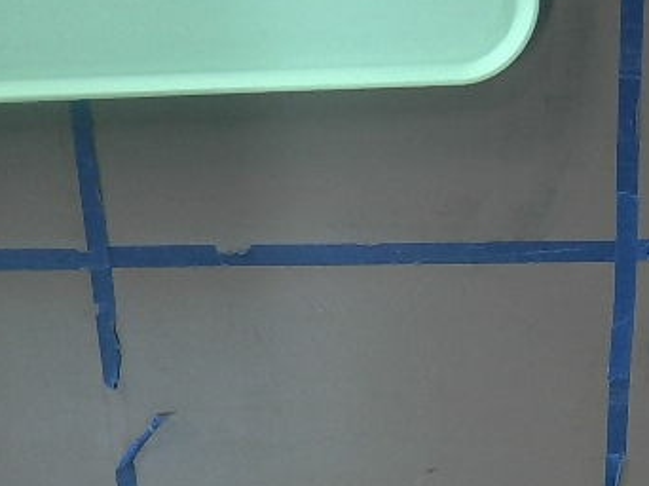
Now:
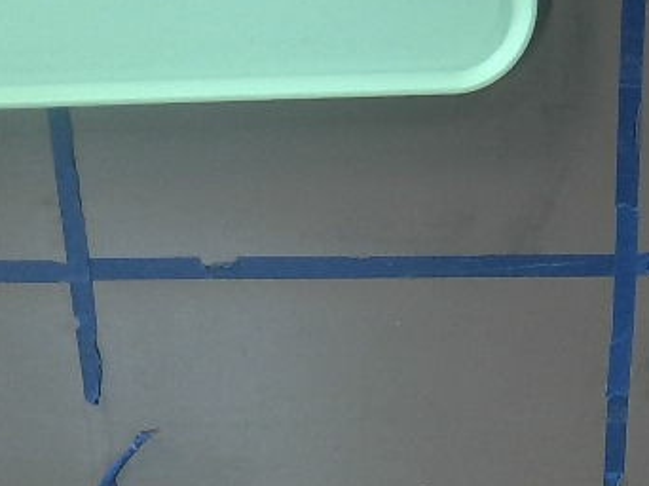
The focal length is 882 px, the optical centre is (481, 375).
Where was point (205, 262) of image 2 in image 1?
[221, 250]
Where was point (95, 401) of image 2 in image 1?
[114, 385]
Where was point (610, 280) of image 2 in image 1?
[611, 265]
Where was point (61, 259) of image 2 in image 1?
[82, 247]
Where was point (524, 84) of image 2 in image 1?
[527, 75]
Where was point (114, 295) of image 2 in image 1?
[133, 282]
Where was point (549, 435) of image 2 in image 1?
[553, 417]
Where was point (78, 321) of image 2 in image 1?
[98, 308]
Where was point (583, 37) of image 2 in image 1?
[584, 29]
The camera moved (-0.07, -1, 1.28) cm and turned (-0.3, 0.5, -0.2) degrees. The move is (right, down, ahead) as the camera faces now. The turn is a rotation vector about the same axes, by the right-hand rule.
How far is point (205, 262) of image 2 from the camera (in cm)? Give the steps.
Same point in image 1: (221, 250)
Lens distortion: small
Without the rotation = (221, 250) rotated by (0.3, -0.5, 0.2) degrees = (213, 244)
Disparity in y = 244 - 262 = -18 px
Pixels from centre = 244 - 375 = -131 px
Depth = (focal length × move down - pixels from centre × move ahead) / disparity = (882 × (-1) - (-131) × 1.28) / (-18) = (-882 - (-167.68)) / (-18) = -714.32 / (-18) = 39.7 cm
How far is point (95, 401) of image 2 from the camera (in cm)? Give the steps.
Same point in image 1: (114, 385)
Lens distortion: small
Without the rotation = (114, 385) rotated by (0.3, -0.5, 0.2) degrees = (105, 379)
Disparity in y = 379 - 401 = -22 px
Pixels from centre = 379 - 375 = 4 px
Depth = (focal length × move down - pixels from centre × move ahead) / disparity = (882 × (-1) - 4 × 1.28) / (-22) = (-882 - 5.12) / (-22) = -887.12 / (-22) = 40.3 cm
